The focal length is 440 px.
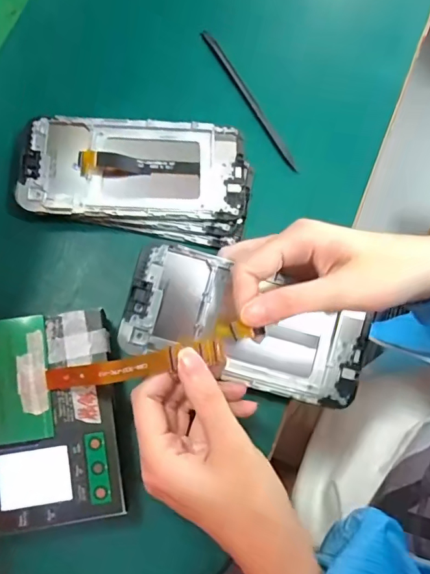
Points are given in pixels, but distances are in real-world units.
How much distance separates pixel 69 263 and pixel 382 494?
292 millimetres

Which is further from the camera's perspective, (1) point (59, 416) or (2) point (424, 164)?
(2) point (424, 164)

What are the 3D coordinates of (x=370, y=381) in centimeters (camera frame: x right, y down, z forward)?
(14.3, 9.1, 43.1)

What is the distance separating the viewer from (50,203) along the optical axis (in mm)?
299

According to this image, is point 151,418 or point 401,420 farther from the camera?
point 401,420

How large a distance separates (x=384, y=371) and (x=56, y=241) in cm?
31.6

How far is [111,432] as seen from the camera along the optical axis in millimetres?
256

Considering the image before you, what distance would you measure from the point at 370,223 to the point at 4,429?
74.15 inches

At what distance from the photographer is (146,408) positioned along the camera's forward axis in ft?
0.79

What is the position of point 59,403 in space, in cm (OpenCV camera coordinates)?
(-9.4, 7.1, 25.4)

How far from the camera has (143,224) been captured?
314mm

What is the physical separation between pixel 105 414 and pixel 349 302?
0.16 meters

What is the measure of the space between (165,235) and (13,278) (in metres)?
0.12

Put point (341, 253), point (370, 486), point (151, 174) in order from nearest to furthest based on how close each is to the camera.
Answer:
point (341, 253), point (151, 174), point (370, 486)

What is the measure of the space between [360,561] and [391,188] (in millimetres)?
1760

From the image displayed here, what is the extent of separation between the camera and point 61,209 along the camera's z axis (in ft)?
0.98

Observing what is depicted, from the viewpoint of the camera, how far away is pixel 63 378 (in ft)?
0.83

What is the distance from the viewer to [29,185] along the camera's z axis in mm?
301

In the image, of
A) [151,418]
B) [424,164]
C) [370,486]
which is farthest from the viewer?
[424,164]

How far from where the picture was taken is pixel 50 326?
0.27m

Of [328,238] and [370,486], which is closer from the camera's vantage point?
[328,238]

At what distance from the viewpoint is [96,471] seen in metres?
0.25

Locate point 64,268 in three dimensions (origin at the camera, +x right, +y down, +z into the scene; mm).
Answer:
(-110, -13, 312)
